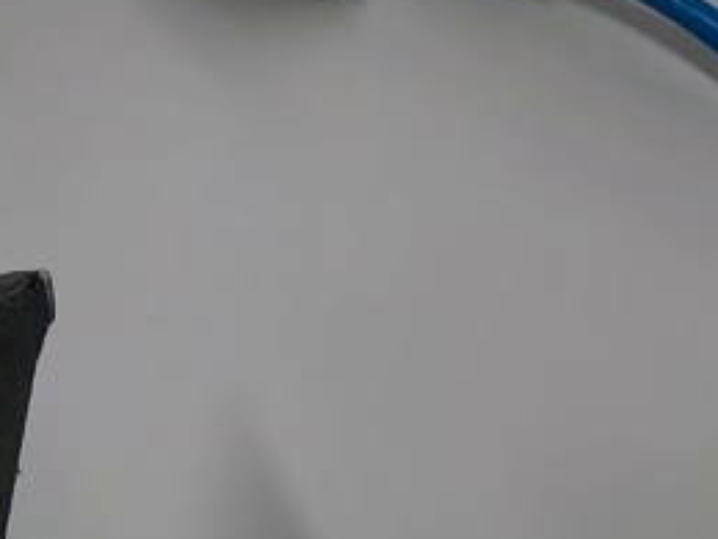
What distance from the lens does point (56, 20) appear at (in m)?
0.202

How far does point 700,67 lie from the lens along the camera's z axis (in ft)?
0.592

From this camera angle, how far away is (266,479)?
0.155 metres

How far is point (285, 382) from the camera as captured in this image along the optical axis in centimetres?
16.2

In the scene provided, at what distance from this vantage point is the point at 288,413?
160 mm

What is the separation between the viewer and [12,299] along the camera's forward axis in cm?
9.2

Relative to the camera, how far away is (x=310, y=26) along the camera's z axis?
194 mm
